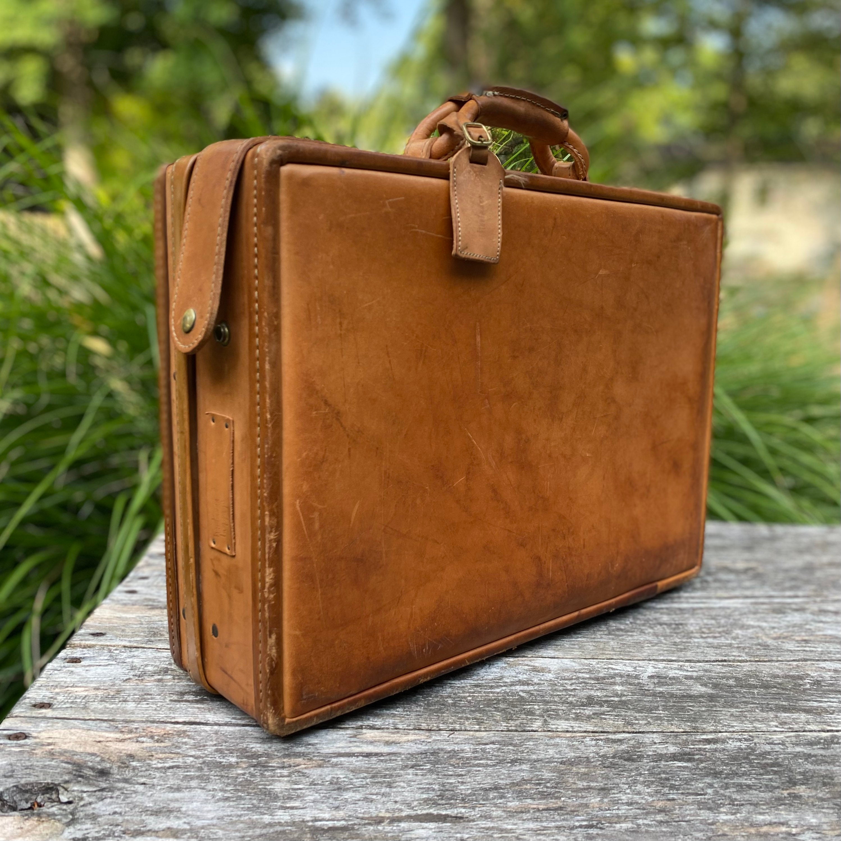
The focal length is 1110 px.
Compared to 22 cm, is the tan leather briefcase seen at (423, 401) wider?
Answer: yep
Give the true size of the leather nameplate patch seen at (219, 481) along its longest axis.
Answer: 9.6 cm
